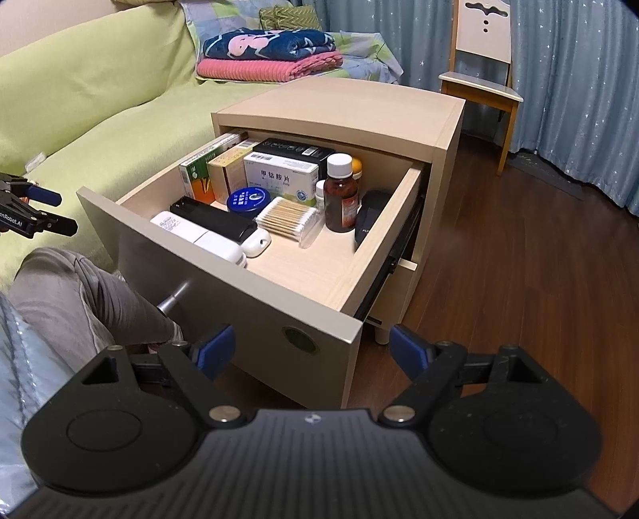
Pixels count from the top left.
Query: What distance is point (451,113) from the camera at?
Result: 39.7 cm
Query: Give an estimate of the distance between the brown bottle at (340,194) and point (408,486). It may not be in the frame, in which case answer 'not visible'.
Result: 33.1 cm
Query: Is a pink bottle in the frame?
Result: Nope
